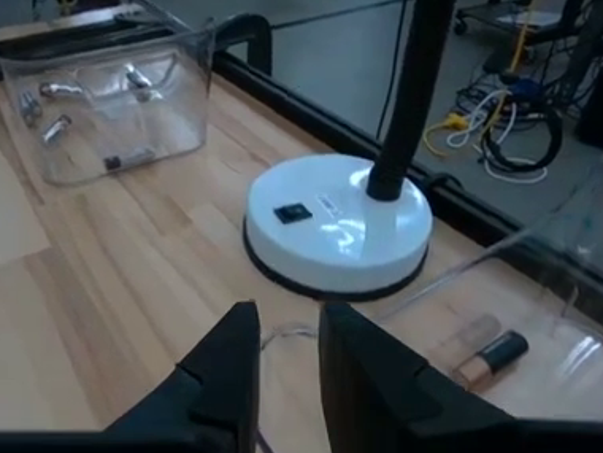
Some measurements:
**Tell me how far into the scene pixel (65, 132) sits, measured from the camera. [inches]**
around 14.5 in

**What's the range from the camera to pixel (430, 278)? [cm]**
around 34.5 cm

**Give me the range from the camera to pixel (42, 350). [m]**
around 0.271 m

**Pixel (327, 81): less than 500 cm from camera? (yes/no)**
yes

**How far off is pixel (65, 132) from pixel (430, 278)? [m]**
around 0.280 m

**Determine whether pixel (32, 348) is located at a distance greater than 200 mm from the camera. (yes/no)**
yes

